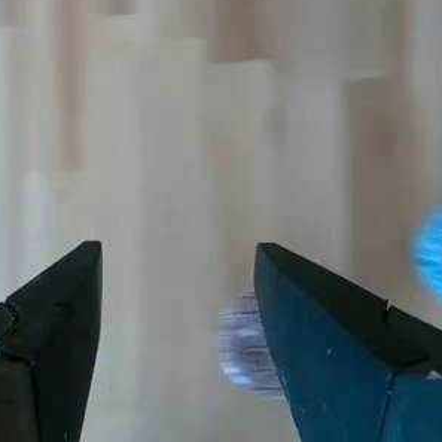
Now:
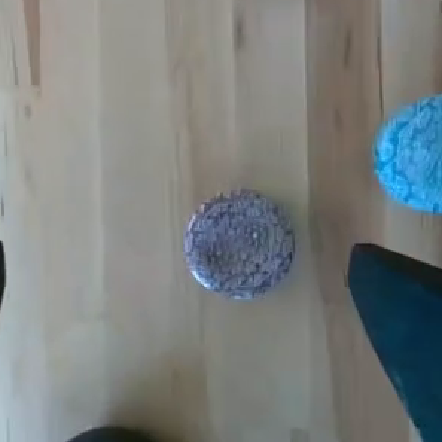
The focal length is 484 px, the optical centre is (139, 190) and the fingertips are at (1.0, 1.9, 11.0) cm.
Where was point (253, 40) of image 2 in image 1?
[288, 129]
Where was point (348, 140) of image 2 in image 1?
[390, 233]
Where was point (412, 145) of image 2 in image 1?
out of view
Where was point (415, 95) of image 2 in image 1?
out of view
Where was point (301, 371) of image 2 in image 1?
out of view
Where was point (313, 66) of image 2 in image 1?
[350, 157]
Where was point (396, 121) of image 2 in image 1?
[440, 219]
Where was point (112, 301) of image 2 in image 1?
[144, 392]
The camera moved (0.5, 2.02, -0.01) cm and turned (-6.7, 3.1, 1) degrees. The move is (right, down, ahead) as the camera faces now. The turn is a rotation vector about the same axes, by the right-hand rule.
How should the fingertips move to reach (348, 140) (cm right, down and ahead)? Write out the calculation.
Same point in image 1: (390, 233)
Lens distortion: small
With the camera's turn undone = (390, 233) rotated by (6.7, -3.1, -1) degrees = (357, 172)
Shift in y = 172 - 140 = 32 px
Pixels from centre = 172 - 190 = -18 px
Depth = (focal length · move down - pixels from centre · move ahead) / shift = (484 · 2.02 - (-18) · (-0.01)) / 32 = (977.68 - 0.18) / 32 = 977.5 / 32 = 30.5 cm
Right of the camera ≈ 13.4 cm
Down from the camera ≈ -3.2 cm
From the fingertips = (right, down, depth) - fingertips = (13.4, -3.2, 30.5) - (1.0, 1.9, 11.0) = (12.4, -5.1, 19.5) cm
Between the fingers? no
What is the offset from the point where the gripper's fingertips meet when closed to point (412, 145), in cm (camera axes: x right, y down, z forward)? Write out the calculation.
Same point in image 1: out of view, so can't triangulate
Estimated depth ≈ 25.1 cm
Right of the camera ≈ 14.3 cm
Down from the camera ≈ -2.4 cm
From the fingertips = (right, down, depth) - fingertips = (14.3, -2.4, 25.1) - (1.0, 1.9, 11.0) = (13.3, -4.3, 14.1) cm
Between the fingers? no
